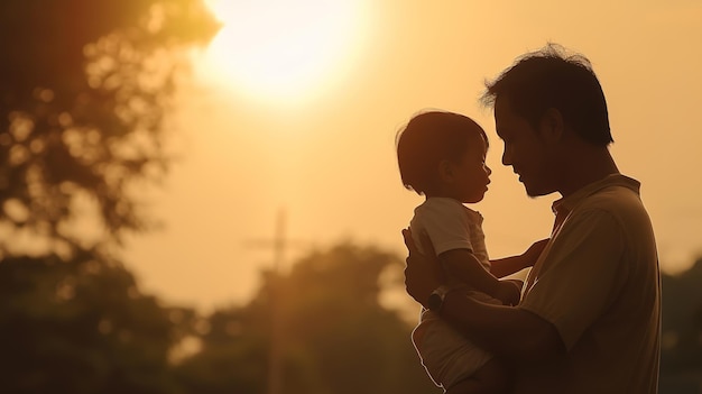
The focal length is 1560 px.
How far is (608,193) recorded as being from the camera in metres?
4.03

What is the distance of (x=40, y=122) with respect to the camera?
23.9 metres

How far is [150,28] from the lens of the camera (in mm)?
25141

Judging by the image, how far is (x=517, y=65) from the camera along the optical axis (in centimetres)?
426

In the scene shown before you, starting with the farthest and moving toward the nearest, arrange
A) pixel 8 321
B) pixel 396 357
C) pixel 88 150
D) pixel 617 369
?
1. pixel 396 357
2. pixel 8 321
3. pixel 88 150
4. pixel 617 369

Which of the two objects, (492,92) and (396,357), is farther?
(396,357)

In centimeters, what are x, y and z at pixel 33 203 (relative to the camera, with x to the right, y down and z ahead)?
(-486, 10, 2388)

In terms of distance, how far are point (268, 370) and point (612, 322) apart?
49.9m

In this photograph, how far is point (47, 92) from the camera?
2377cm

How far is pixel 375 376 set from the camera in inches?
2960

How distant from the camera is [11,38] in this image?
22906 millimetres

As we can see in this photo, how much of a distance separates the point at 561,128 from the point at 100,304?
32.3m

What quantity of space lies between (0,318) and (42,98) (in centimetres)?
1296

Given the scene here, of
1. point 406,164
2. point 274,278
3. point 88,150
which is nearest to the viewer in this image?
point 406,164

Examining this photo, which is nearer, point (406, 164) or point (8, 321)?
point (406, 164)

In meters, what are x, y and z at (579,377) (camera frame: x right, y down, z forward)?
(0.57, 0.45, 3.90)

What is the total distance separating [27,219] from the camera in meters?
24.2

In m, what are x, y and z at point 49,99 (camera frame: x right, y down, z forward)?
(-4.60, -1.49, 23.88)

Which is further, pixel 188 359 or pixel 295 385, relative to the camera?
pixel 295 385

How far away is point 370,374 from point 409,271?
7159 centimetres

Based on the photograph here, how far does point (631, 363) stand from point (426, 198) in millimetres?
1099

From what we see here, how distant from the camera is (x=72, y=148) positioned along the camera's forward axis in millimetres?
24250

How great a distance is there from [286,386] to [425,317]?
170ft
